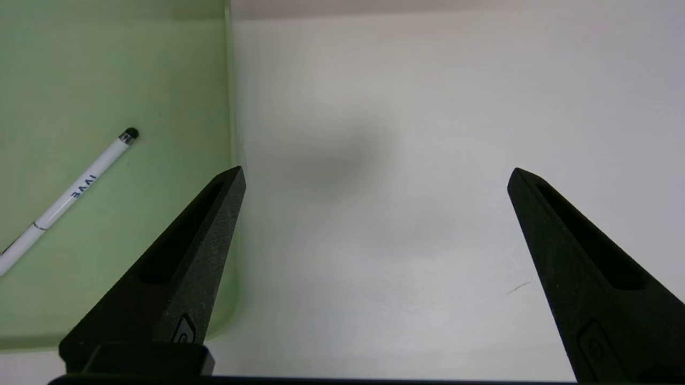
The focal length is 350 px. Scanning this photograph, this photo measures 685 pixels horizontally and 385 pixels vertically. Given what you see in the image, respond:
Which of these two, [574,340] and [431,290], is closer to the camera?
[574,340]

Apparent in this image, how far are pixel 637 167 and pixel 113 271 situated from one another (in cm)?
39.4

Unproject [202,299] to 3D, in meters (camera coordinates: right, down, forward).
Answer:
(-0.035, 0.025, 0.084)

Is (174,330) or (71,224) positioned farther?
(71,224)

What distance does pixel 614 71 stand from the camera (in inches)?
10.31

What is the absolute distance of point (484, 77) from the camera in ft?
0.849

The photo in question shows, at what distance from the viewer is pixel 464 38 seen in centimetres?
25.9

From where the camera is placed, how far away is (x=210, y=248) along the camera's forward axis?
0.088 meters

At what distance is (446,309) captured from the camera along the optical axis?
0.833 ft

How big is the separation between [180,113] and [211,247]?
0.642ft

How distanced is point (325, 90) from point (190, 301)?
0.676 feet

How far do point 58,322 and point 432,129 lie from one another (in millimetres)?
303

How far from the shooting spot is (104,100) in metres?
0.248

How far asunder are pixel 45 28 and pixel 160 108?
10.0 centimetres

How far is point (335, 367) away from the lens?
25.1 centimetres

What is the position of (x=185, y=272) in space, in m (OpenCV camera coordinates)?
(-0.034, 0.017, 0.074)

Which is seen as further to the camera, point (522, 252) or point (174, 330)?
point (522, 252)

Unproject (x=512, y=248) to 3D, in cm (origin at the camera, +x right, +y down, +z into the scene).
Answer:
(12.4, 4.0, 25.6)

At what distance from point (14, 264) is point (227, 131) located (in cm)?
17.7

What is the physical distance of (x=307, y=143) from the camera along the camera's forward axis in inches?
9.99

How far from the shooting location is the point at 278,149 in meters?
0.253
